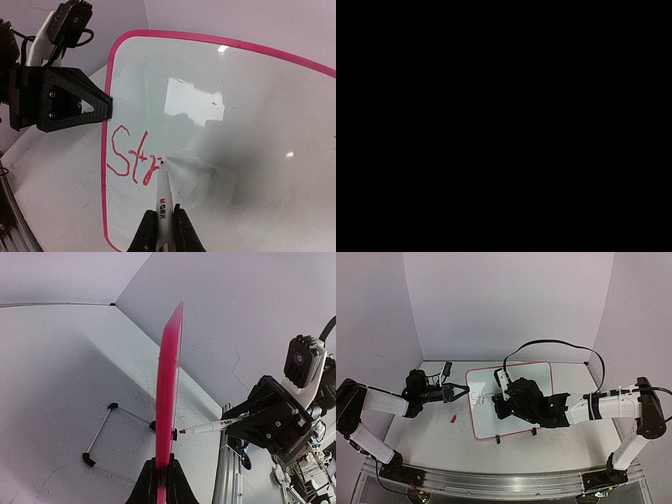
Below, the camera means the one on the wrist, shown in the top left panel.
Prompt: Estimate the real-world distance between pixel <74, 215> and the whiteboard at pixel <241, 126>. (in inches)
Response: 13.0 in.

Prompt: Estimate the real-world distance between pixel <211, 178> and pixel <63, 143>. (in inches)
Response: 15.7 in.

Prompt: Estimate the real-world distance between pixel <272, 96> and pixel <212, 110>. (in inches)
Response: 1.9 in.

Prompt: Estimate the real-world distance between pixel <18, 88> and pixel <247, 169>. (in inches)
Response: 8.7 in.

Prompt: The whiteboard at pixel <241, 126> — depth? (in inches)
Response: 5.0 in.

